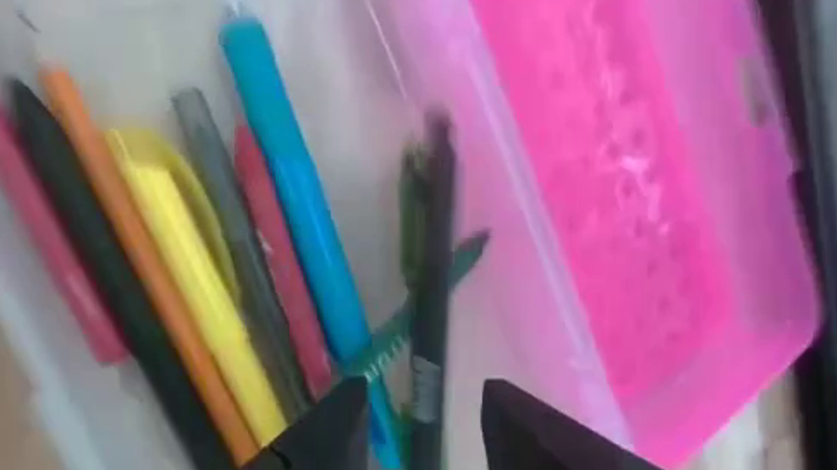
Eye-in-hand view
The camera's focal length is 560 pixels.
Which horizontal direction in the camera image points from the yellow pencil at pixel (143,162) toward the black pen at pixel (434,190): right or left? Answer: right
Tap the yellow pencil at pixel (143,162) on its left side, camera view. Does the yellow pencil at pixel (143,162) end up farther or closer, relative to the black pen at pixel (434,190)? Answer: closer
